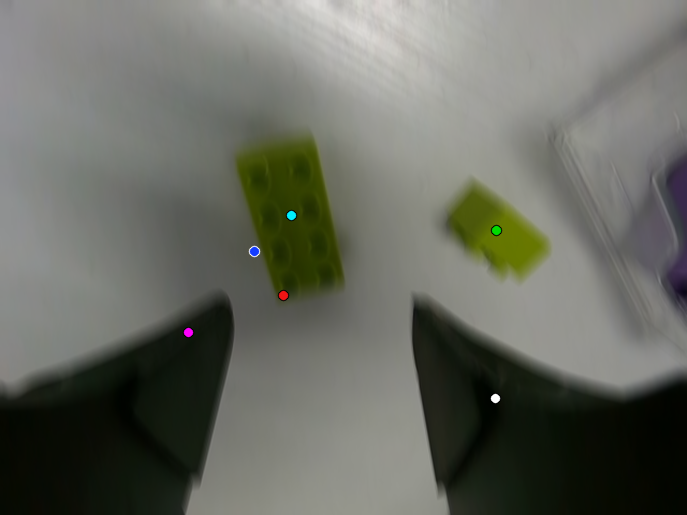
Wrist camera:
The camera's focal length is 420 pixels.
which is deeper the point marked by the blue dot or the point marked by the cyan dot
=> point marked by the blue dot
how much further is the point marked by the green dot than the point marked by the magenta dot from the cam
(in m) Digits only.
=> 0.061
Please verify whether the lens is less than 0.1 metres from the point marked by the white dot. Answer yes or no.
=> yes
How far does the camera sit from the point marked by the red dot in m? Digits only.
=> 0.182
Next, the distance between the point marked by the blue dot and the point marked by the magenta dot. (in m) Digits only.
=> 0.089
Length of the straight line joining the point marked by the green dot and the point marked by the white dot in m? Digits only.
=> 0.113
